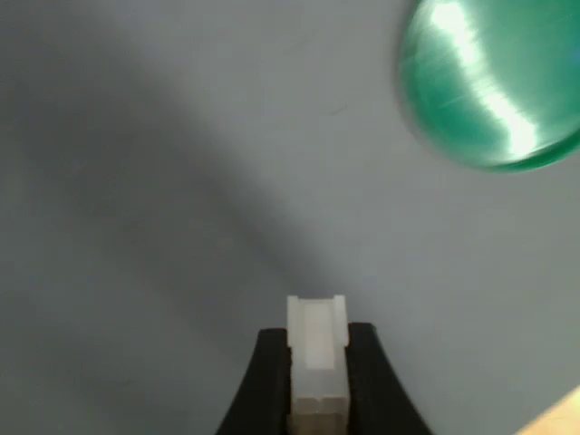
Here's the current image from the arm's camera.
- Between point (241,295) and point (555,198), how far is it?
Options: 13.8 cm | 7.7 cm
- 13.8 cm
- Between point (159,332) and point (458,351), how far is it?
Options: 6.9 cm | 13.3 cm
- 13.3 cm
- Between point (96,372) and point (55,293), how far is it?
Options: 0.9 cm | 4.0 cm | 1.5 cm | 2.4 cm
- 4.0 cm
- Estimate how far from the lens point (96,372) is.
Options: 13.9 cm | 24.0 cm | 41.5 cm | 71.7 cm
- 24.0 cm
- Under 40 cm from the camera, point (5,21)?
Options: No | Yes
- Yes
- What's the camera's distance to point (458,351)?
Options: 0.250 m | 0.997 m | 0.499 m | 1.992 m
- 0.250 m
